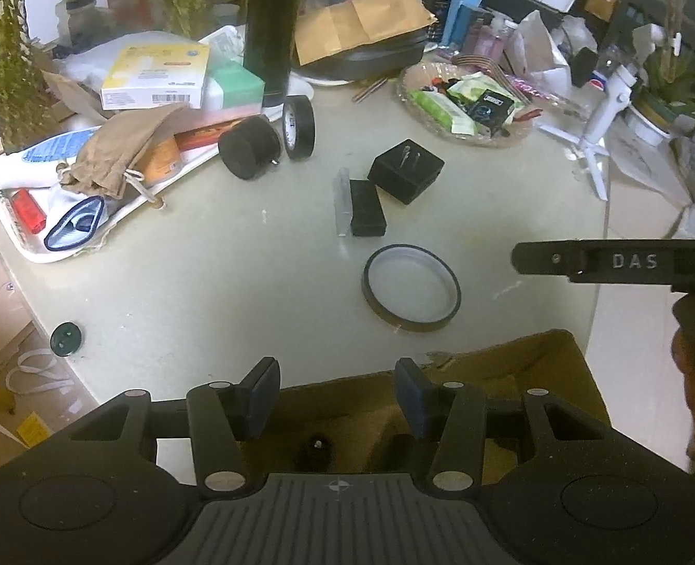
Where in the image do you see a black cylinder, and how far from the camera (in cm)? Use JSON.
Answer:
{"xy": [249, 147], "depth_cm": 34.6}

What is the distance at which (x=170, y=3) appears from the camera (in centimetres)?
37.2

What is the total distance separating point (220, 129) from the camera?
414 mm

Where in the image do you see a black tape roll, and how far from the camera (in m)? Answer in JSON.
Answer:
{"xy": [298, 126], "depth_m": 0.370}

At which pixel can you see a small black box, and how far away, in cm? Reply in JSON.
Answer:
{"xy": [367, 214], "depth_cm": 36.7}

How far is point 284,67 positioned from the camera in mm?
441

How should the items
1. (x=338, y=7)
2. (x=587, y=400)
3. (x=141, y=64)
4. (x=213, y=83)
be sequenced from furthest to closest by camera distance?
1. (x=338, y=7)
2. (x=213, y=83)
3. (x=141, y=64)
4. (x=587, y=400)

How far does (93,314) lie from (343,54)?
45.2 centimetres

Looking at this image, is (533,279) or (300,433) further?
(533,279)

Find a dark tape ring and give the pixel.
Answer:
(411, 288)

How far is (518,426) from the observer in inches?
3.41

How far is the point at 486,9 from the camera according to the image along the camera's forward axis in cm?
64.5

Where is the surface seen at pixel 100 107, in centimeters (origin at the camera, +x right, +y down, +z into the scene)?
(-26.3, -18.8, 31.9)

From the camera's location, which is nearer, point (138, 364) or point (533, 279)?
point (138, 364)

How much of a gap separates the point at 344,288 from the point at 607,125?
21.59 inches

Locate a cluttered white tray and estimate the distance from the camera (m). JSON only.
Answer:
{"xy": [56, 255], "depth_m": 0.266}

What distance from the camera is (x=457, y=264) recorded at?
372mm

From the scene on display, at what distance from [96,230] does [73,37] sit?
0.63m

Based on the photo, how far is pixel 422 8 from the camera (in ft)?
1.45

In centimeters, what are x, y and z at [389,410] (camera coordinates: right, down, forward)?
(3.1, 9.3, 26.8)

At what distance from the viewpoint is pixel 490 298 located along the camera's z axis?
356 mm

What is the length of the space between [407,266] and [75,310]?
30.5 centimetres

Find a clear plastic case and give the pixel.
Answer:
[342, 199]
